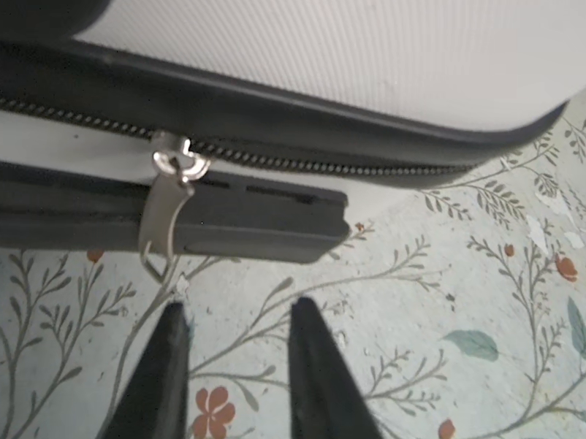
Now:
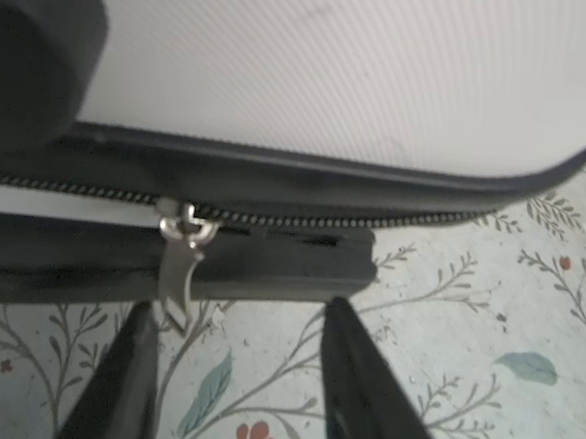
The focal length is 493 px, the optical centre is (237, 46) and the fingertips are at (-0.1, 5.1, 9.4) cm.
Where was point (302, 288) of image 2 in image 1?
[275, 244]
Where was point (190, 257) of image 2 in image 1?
[179, 195]
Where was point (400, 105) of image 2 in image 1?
[396, 41]
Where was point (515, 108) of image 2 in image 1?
[497, 53]
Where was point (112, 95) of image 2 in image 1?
[126, 15]
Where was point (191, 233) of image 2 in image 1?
[184, 168]
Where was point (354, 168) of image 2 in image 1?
[346, 111]
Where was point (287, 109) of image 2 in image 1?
[293, 41]
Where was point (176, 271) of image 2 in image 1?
[162, 211]
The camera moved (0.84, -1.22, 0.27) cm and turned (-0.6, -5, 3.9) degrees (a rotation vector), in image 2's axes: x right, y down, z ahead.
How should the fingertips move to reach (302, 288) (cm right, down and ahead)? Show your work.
Same point in image 1: (275, 244)
Lens distortion: small
Without the rotation = (275, 244) rotated by (0.6, 5, -3.9) degrees = (332, 236)
Shift in y = 236 - 288 = -52 px
Pixels from centre = 236 - 46 = 190 px
Depth = (focal length * move down - pixels from centre * move ahead) / shift = (493 * (-1.22) - 190 * 0.27) / (-52) = (-601.46 - 51.3) / (-52) = -652.76 / (-52) = 12.6 cm
Right of the camera: about 1.7 cm
Down from the camera: about 5.7 cm
Offset = (right, down, depth) - fingertips = (1.7, 5.7, 12.6) - (-0.1, 5.1, 9.4) = (1.8, 0.6, 3.2) cm
Between the fingers? no
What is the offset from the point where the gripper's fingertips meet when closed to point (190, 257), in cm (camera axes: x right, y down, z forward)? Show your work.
Same point in image 1: (179, 195)
Lens distortion: small
Without the rotation = (179, 195) rotated by (0.6, 5, -3.9) degrees = (232, 191)
Shift in y = 191 - 257 = -66 px
Pixels from centre = 191 - 46 = 145 px
Depth = (focal length * move down - pixels from centre * move ahead) / shift = (493 * (-1.22) - 145 * 0.27) / (-66) = (-601.46 - 39.15) / (-66) = -640.61 / (-66) = 9.7 cm
Right of the camera: about -0.9 cm
Down from the camera: about 3.9 cm
Offset = (right, down, depth) - fingertips = (-0.9, 3.9, 9.7) - (-0.1, 5.1, 9.4) = (-0.8, -1.2, 0.3) cm
Between the fingers? maybe
